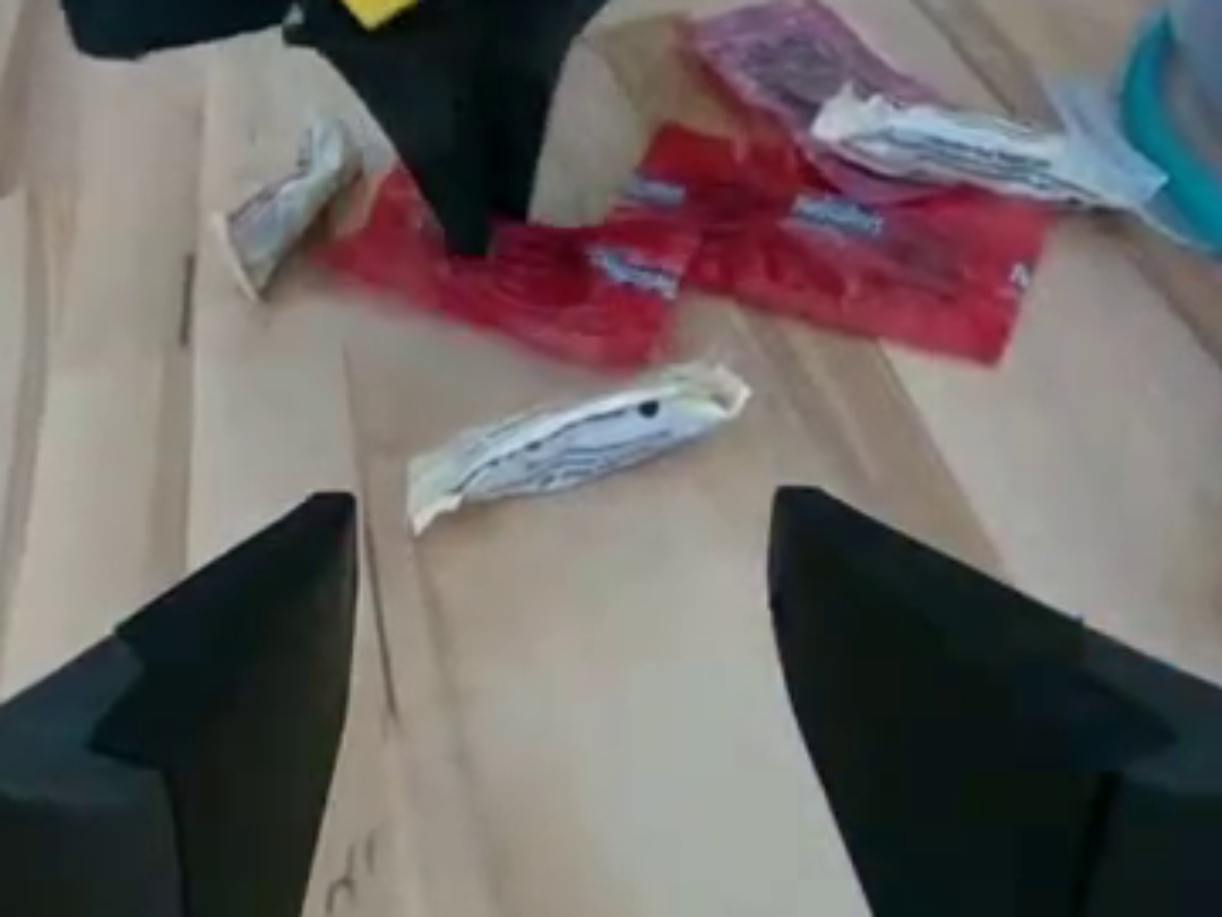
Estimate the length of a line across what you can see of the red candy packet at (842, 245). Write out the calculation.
Physical size ≈ 10.8 cm
Edge pixels: (625, 195), (1025, 288)
Size in pixels = √((1025 − 625)² + (288 − 195)²) = 411 px
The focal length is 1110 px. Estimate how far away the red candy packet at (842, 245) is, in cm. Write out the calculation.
Depth = focal length × physical size / size in pixels = 1110 × 10.8 / 411 = 29.2 cm
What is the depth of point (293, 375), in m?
0.301
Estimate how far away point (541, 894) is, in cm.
19.9
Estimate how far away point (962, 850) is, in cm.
7.3
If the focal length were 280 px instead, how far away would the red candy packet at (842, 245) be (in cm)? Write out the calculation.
Depth = focal length × physical size / size in pixels = 280 × 10.8 / 411 = 7.4 cm
